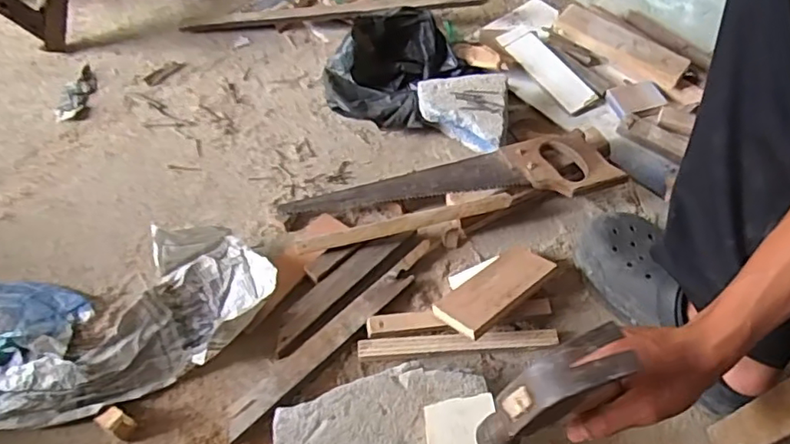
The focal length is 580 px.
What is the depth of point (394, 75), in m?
0.800
